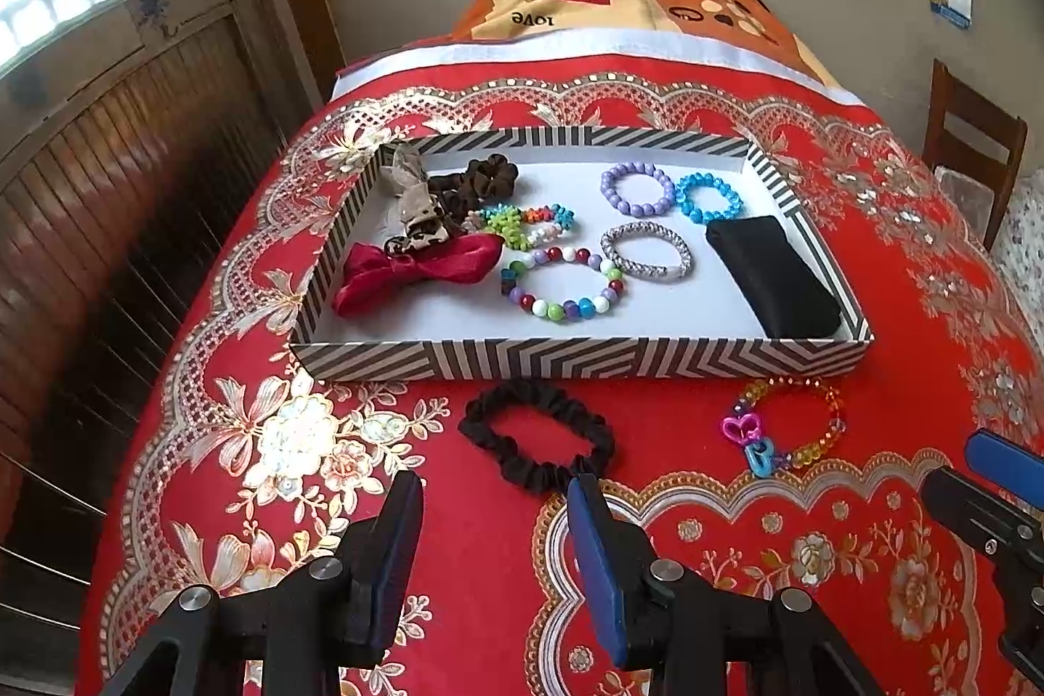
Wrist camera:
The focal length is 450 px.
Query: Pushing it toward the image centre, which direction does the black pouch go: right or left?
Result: left
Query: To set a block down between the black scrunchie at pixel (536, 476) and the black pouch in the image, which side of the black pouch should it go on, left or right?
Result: left
